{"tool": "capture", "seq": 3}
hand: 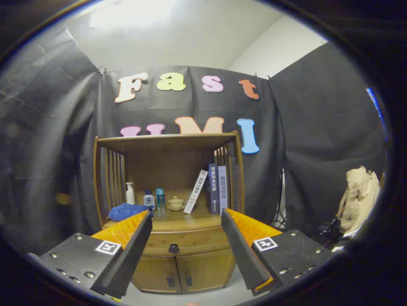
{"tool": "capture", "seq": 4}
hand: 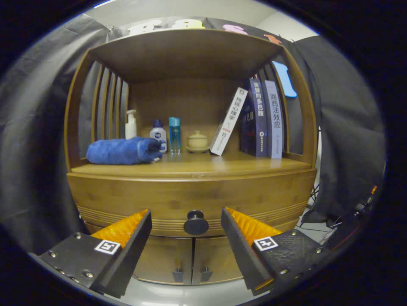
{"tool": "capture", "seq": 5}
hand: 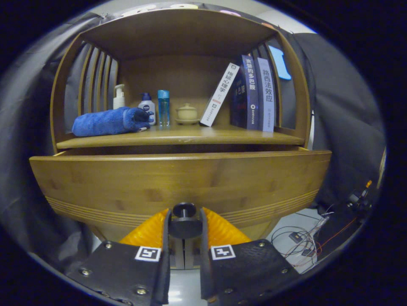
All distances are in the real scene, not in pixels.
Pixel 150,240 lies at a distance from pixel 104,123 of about 25.3 cm.
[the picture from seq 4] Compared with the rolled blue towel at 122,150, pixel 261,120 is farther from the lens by 11.3 cm.
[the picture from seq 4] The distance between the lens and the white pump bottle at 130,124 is 43.6 cm.
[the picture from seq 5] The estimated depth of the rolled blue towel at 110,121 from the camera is 21.9 cm.
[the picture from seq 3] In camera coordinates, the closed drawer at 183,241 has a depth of 39.5 cm.
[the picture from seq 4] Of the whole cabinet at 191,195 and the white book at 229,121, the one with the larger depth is the white book.
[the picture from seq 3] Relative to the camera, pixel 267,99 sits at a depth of 121.0 cm.
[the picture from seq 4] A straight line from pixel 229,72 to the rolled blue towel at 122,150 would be 51.4 cm long.
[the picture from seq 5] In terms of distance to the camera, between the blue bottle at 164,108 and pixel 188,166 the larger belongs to the blue bottle at 164,108.
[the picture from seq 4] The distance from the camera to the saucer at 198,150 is 45.7 cm.
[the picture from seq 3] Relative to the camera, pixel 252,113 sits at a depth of 111.3 cm.
